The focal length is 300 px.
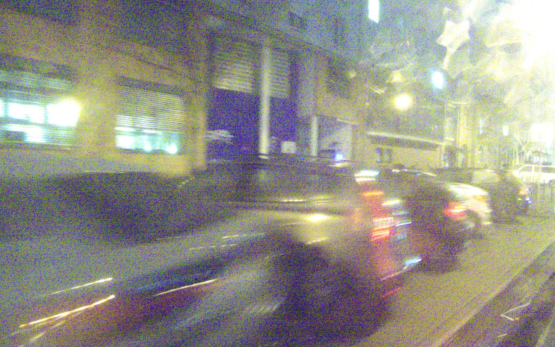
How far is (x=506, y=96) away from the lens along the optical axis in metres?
40.9

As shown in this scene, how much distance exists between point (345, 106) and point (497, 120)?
30478mm

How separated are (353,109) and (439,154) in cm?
1384

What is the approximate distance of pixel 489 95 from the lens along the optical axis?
33.0 m

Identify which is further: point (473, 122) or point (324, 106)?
point (473, 122)

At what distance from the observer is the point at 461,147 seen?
27.8 meters

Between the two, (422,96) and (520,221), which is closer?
(520,221)

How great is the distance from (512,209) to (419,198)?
225 inches

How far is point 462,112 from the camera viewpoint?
30.6m

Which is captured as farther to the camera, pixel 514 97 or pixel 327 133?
pixel 514 97

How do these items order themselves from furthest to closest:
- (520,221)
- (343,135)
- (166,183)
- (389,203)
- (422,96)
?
(422,96) > (343,135) > (520,221) > (389,203) > (166,183)

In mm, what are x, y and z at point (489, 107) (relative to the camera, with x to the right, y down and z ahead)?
(24468, -7267, 34607)

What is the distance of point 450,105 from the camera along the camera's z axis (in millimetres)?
29602

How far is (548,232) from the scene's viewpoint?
7.22m

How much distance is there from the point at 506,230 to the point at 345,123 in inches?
515

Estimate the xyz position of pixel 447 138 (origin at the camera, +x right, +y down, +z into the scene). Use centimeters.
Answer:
(1592, -314, 2811)

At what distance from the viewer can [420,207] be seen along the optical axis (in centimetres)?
467

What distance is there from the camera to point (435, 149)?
27.0 metres

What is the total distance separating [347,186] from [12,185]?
8.41 ft

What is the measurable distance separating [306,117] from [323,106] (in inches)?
53.9

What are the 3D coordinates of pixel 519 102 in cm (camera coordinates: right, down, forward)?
(3794, -1067, 4701)

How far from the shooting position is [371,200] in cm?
415

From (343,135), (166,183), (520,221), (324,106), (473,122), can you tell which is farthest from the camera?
(473,122)
